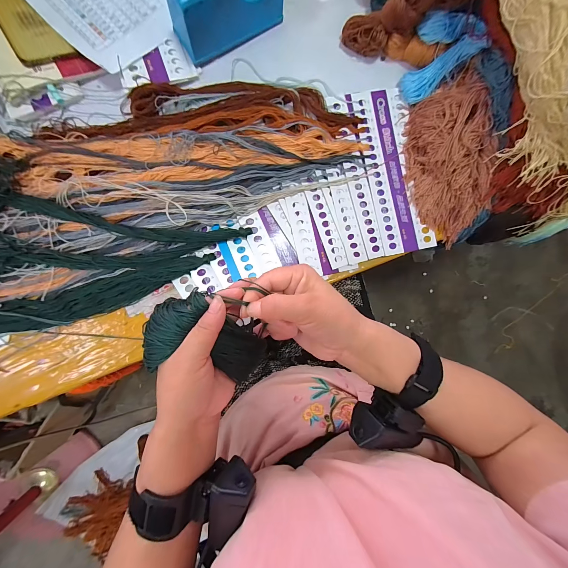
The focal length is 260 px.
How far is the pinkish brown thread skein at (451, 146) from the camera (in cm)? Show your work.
Opposite edges: (450, 81), (450, 247)
Physical size ≈ 22.5 cm
Size in pixels = 247 - 81 = 166 px
Distance from the camera = focal length · physical size / size in pixels = 260 · 22.5 / 166 = 35.2 cm
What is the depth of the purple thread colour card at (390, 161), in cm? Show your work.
Opposite edges: (373, 90), (416, 250)
Physical size ≈ 24.3 cm
Size in pixels = √((416 - 373)² + (250 - 90)²) = 166 px
Distance from the camera = focal length · physical size / size in pixels = 260 · 24.3 / 166 = 38.1 cm
